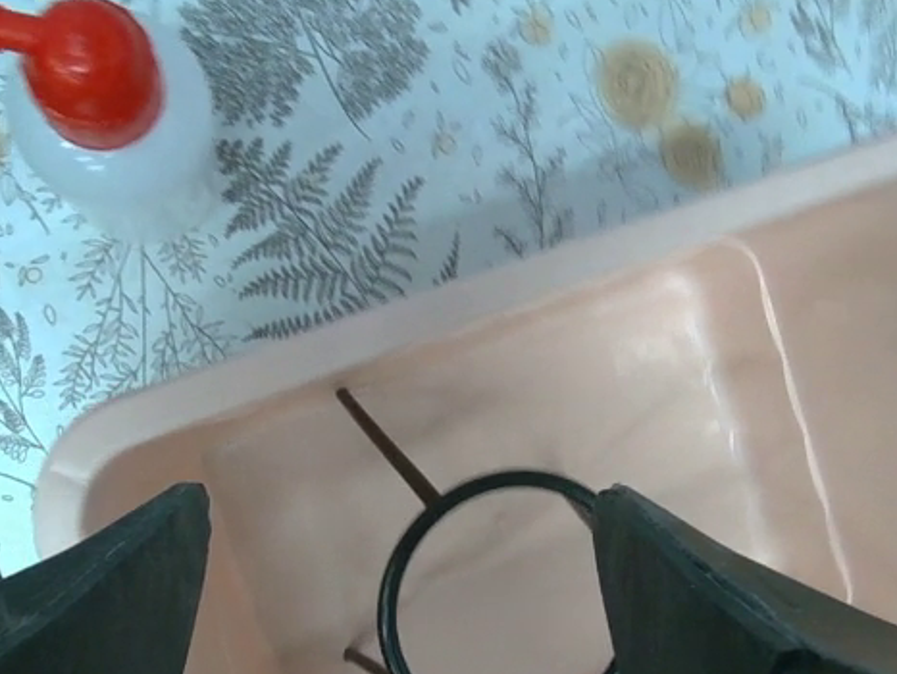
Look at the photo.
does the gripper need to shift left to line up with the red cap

yes

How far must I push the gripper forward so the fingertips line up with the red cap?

Approximately 10.5 cm.

